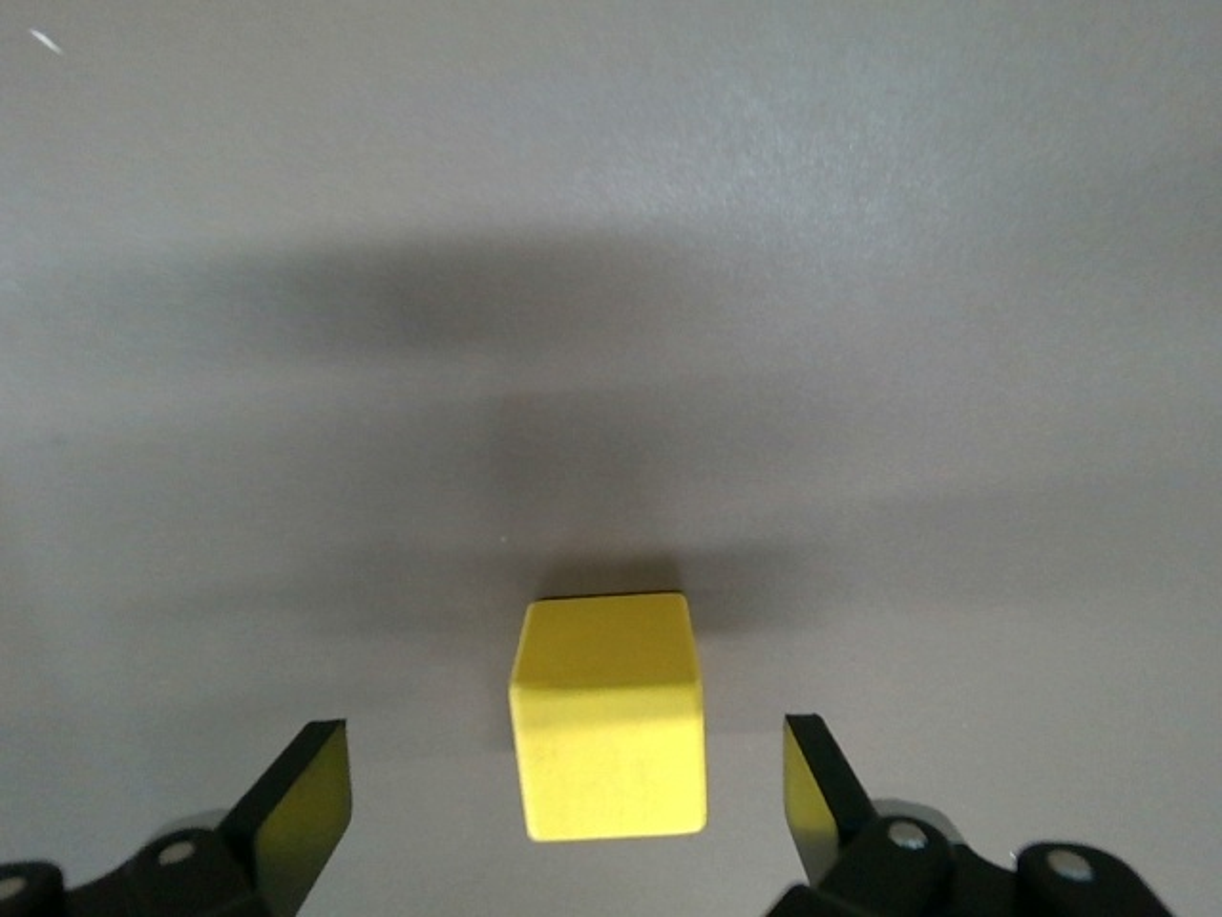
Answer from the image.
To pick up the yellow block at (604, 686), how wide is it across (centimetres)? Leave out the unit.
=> 5
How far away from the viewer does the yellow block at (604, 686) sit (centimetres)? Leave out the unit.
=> 19
